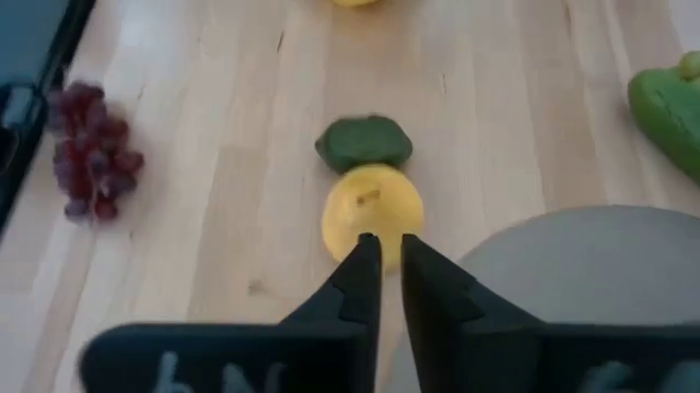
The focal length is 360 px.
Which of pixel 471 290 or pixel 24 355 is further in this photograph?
pixel 24 355

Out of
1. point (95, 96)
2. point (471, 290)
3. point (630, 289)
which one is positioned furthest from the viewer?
point (95, 96)

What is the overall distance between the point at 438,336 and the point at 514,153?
0.892 feet

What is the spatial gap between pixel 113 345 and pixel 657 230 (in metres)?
0.346

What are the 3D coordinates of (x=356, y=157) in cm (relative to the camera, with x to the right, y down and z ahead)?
(0.6, -3.0, 27.8)

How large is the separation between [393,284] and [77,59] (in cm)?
40.4

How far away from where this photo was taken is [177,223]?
300mm

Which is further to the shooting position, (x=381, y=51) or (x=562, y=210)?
(x=381, y=51)

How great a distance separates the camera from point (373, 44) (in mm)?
356

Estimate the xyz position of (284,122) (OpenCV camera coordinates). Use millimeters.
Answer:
(-59, -69, 331)

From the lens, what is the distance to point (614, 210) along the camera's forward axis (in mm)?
274

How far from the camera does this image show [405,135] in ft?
0.950

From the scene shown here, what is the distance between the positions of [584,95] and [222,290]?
35.5 centimetres

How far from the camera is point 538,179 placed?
294mm

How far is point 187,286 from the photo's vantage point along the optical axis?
28.0 centimetres

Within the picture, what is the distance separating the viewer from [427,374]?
7.8cm

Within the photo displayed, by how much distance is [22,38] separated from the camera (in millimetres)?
386
